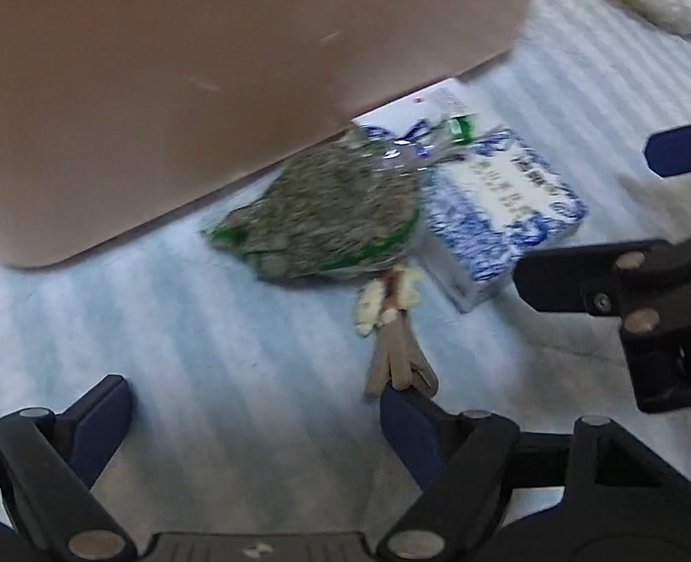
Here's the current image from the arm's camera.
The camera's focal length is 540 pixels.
How far away does the small wooden hair clip located at x=392, y=319 sit from the point where this was shot?
0.167 metres
The blue-and-white patterned box located at x=497, y=216 or the beige plastic tub located at x=140, y=71, farther from camera?
the blue-and-white patterned box
Quick one: the spot at pixel x=636, y=73 or the spot at pixel x=172, y=452, which is farther out from the camera?
the spot at pixel x=636, y=73
Camera-to-spot at pixel x=9, y=324 range?
0.153 metres
Report the depth value at the spot at pixel x=482, y=442.
0.092 metres
From where the camera is, is the spot at pixel x=365, y=95 the more distant one compared to the spot at pixel x=626, y=170?
nope
